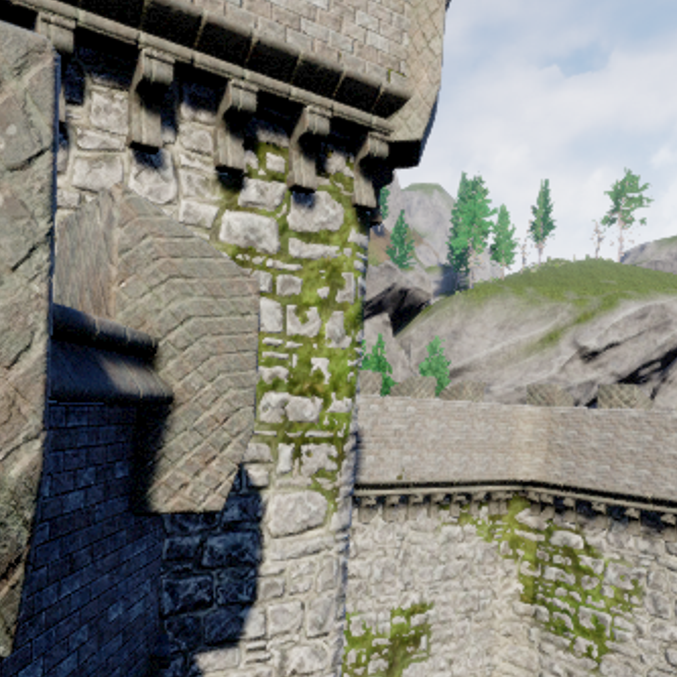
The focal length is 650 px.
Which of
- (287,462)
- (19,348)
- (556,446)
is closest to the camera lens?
(19,348)

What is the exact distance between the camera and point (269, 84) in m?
7.44

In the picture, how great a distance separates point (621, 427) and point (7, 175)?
22.5 m

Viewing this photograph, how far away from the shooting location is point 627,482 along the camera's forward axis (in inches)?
842

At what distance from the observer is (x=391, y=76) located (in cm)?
856

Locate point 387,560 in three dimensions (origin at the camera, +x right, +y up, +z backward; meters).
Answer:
(1.48, -6.97, -20.23)

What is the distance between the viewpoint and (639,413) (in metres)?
21.5

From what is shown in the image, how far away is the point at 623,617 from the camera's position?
21.3m

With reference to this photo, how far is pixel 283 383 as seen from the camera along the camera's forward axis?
7.76 metres

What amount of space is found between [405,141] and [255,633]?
20.4ft

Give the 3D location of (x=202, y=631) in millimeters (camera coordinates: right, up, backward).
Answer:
(-1518, -3310, -6839)

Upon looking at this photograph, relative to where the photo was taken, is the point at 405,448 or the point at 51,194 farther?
the point at 405,448

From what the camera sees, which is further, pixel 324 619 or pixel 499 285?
pixel 499 285

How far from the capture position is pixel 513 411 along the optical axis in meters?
23.6

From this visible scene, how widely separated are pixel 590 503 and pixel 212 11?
20.2 metres

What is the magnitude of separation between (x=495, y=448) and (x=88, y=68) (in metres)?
19.3

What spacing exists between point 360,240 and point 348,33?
230 cm

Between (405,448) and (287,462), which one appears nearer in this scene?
(287,462)

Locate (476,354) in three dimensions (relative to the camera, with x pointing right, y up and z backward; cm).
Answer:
(1212, -192, -6358)

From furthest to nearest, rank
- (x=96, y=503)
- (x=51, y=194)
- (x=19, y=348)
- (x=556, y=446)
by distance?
(x=556, y=446) → (x=96, y=503) → (x=51, y=194) → (x=19, y=348)

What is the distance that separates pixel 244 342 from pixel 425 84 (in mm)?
5070

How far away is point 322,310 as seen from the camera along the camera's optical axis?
819 cm

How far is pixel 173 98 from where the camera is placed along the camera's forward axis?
7009 mm
